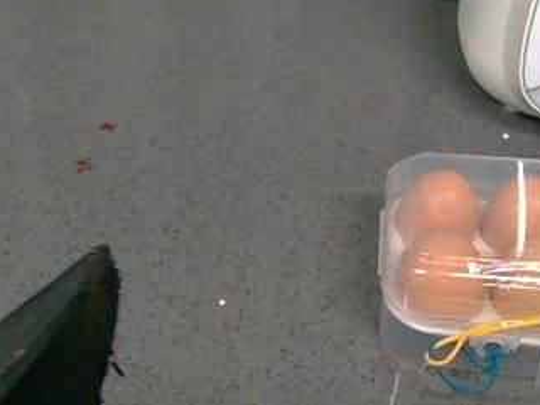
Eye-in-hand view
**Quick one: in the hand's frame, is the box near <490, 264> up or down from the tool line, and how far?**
down 12.5 centimetres

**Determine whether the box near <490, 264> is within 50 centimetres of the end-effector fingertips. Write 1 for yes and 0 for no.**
1

